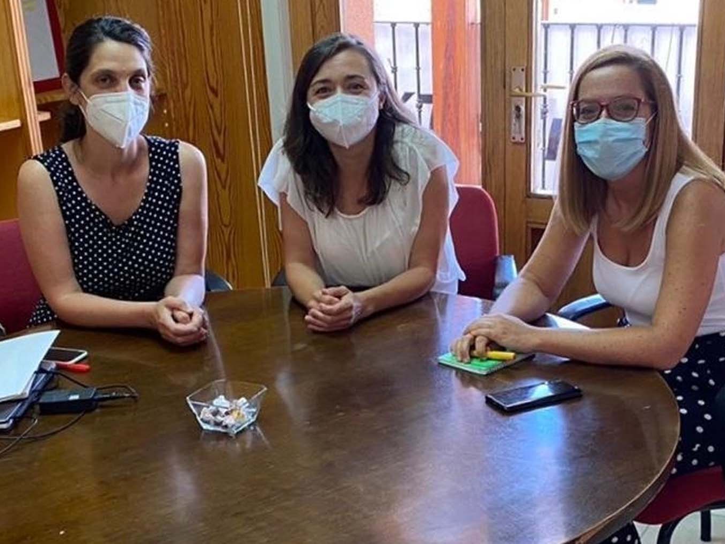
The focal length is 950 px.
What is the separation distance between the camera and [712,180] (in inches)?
71.8

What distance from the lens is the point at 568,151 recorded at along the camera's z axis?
1.96 m

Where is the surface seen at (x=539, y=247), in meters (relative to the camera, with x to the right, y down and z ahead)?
(0.39, -0.05, 2.10)

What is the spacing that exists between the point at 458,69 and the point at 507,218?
0.49m

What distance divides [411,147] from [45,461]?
116cm

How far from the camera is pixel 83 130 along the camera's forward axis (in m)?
2.26

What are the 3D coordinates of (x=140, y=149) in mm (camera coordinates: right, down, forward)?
(-533, -295, 2264)

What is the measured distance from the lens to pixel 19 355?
1.76 m

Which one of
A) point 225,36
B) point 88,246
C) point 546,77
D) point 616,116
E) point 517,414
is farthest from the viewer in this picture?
point 225,36

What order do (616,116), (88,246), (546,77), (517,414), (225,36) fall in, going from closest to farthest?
(517,414) → (616,116) → (88,246) → (546,77) → (225,36)

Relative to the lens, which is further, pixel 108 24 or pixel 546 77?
pixel 546 77

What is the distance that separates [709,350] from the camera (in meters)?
1.91

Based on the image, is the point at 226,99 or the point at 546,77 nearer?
the point at 546,77

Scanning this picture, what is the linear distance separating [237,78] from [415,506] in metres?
2.41

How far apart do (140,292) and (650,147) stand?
120cm

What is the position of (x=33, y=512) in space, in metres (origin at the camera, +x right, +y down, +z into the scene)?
(-0.46, 0.33, 1.31)

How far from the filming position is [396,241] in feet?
7.39

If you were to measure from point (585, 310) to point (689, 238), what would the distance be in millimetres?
439

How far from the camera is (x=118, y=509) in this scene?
4.28ft

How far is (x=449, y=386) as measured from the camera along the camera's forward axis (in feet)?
5.38

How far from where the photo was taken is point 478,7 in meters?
2.86

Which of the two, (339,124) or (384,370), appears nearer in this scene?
(384,370)

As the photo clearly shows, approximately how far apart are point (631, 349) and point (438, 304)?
0.50 metres
